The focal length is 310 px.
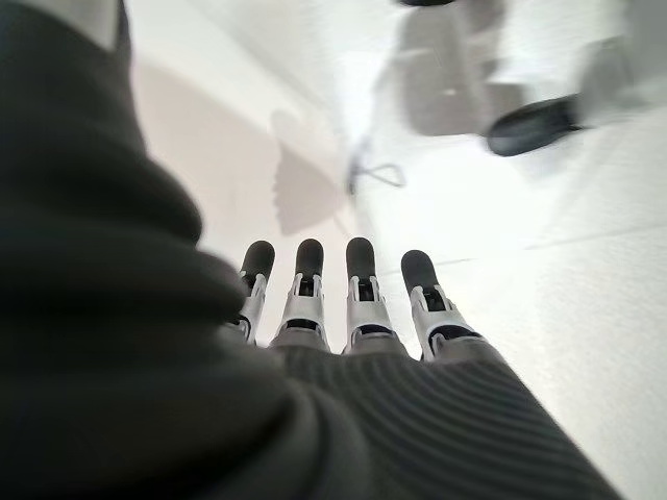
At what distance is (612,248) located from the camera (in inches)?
17.72

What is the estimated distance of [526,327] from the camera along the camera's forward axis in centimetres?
50.2

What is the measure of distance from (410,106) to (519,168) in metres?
0.187

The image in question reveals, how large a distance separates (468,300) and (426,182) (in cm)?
20.8

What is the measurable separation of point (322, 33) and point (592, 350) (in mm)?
657

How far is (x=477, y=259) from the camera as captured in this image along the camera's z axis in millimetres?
500

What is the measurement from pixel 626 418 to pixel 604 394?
0.057 m

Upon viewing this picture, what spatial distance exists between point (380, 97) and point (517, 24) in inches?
7.95

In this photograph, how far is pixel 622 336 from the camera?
1.536 feet

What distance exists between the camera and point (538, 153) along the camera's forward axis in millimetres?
451

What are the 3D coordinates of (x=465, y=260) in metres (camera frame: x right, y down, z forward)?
(0.258, 0.013, 0.505)

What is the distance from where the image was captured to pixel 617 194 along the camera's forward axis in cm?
43.5

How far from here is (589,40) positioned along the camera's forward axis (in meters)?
0.407

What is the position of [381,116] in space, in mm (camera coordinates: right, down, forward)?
(119, -216, 491)

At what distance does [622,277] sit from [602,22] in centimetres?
35.9

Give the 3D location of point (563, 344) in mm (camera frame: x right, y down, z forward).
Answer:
(411, 147, 493)

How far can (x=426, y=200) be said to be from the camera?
0.500m

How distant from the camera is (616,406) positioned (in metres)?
0.488
